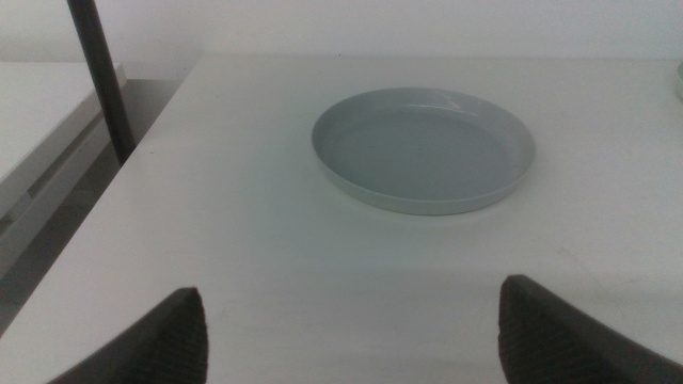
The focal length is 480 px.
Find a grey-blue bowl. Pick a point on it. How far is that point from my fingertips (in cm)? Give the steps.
Where the fingertips would meet: at (361, 310), depth: about 11.9 cm
Grey-blue bowl: at (423, 149), depth: about 42.3 cm
Ahead = object depth - fingertip depth = 42.3 - 11.9 = 30.4 cm
Right of the fingertips: about 6.3 cm
Down from the fingertips: about -6.8 cm
Total distance = sqrt(ahead^2 + right^2 + down^2) = sqrt(30.4^2 + 6.3^2 + (-6.8)^2) = 31.8 cm
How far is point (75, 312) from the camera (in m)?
0.28
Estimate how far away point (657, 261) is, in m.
0.31
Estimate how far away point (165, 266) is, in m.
0.31
